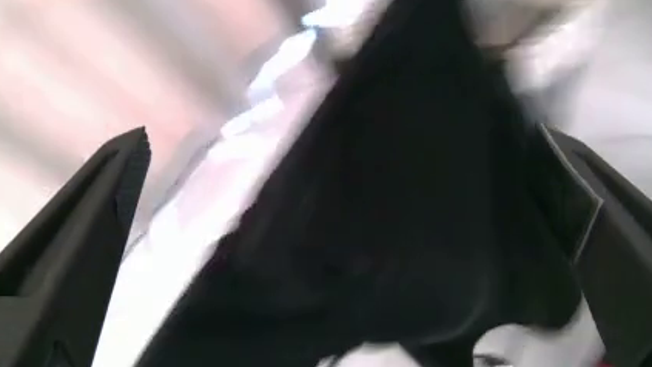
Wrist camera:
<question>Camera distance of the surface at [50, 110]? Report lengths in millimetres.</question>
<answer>The camera sees the surface at [50, 110] at a depth of 1286 millimetres.</answer>
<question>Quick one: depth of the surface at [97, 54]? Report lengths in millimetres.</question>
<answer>Relative to the camera, the surface at [97, 54] sits at a depth of 1321 millimetres.</answer>
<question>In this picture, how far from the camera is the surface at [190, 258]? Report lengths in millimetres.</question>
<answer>Measured from the camera, the surface at [190, 258] is 1534 millimetres away.</answer>
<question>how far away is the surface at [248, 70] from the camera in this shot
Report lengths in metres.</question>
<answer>Relative to the camera, the surface at [248, 70] sits at a depth of 1.763 metres.</answer>
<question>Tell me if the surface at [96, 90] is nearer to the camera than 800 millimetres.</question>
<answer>Nope</answer>
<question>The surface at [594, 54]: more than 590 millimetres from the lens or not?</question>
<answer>Yep</answer>
